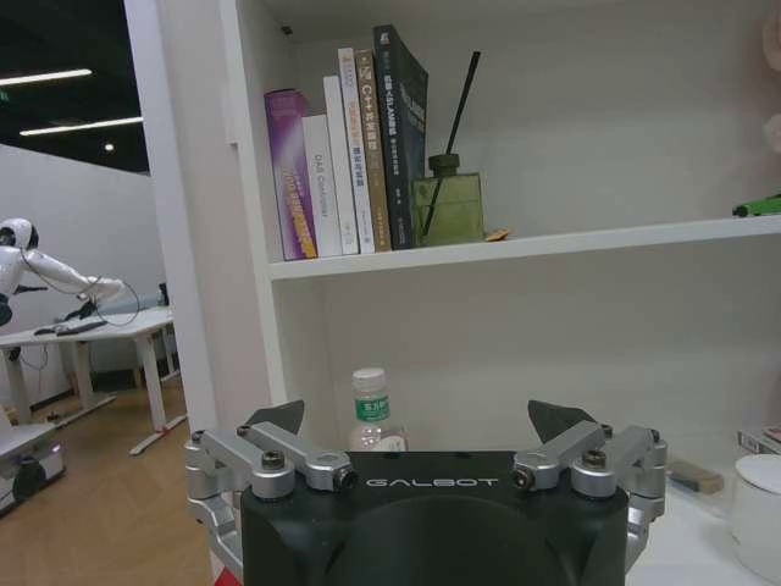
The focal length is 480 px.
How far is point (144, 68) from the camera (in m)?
0.760
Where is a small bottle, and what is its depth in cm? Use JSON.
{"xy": [375, 434], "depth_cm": 57.2}
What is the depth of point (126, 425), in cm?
334.8
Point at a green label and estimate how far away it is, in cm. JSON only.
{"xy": [370, 409], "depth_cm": 57.2}
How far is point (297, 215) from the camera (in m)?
0.591
